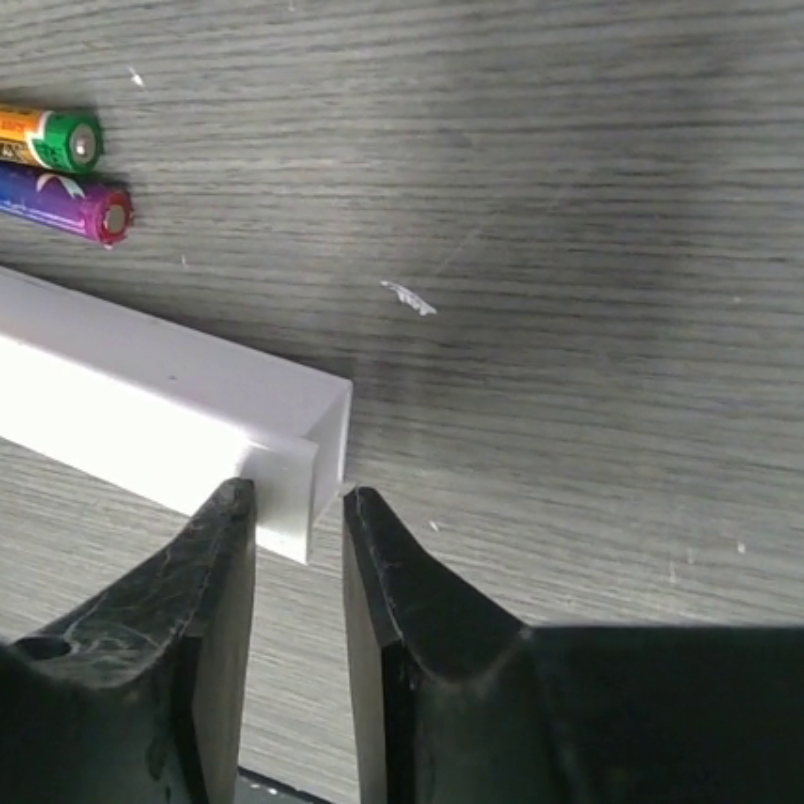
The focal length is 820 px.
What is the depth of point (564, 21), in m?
0.107
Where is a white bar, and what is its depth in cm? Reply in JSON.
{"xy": [153, 404], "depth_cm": 14.8}
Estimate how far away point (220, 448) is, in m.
0.145
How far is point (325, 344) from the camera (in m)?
0.155
